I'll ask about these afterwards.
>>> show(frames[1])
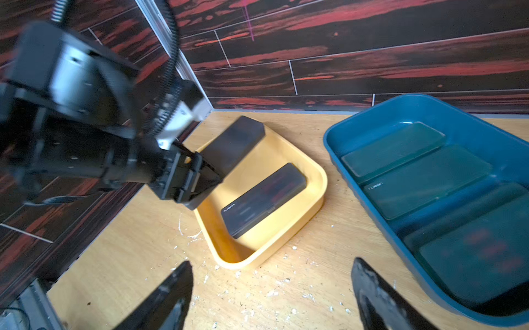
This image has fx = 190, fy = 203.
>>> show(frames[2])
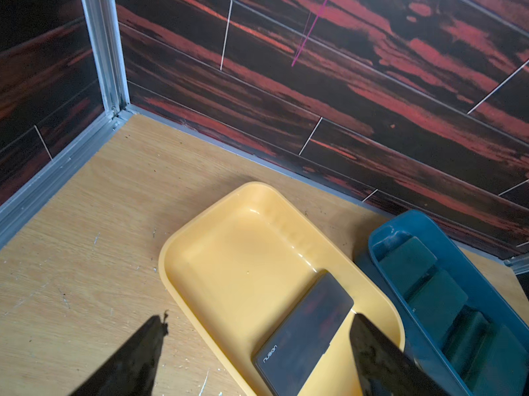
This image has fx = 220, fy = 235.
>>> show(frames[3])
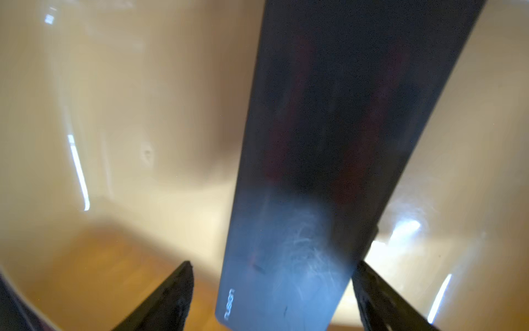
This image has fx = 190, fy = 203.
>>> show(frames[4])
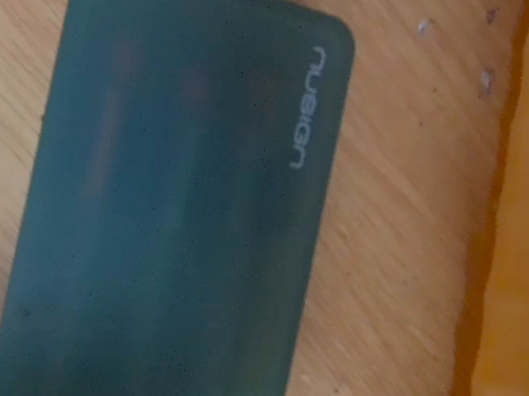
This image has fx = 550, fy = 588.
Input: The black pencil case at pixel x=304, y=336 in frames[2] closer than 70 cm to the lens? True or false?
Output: true
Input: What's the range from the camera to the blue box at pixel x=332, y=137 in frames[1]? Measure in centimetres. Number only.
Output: 42.5
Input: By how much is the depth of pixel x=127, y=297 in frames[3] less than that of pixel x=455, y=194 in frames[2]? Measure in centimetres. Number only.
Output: 37.8
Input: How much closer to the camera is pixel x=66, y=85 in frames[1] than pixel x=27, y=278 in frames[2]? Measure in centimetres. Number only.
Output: 13.4
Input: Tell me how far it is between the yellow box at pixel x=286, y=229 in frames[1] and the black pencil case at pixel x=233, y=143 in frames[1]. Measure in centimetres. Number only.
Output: 16.8
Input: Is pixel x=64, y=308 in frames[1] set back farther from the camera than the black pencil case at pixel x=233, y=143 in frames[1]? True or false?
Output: true
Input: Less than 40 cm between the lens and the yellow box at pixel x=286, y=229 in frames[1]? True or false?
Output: true
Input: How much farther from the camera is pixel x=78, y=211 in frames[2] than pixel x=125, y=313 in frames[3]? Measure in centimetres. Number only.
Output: 18.5
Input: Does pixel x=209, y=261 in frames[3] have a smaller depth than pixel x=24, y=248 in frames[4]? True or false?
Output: false
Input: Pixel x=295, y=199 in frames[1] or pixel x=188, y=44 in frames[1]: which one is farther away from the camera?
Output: pixel x=188, y=44 in frames[1]
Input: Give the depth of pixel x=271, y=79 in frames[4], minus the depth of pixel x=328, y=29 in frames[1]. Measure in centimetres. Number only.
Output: -29.3
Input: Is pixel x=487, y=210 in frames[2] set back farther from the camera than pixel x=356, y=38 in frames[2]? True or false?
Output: true
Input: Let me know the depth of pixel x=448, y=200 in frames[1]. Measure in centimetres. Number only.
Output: 31.1
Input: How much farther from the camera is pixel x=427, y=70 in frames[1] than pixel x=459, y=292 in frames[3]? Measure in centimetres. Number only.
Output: 31.1
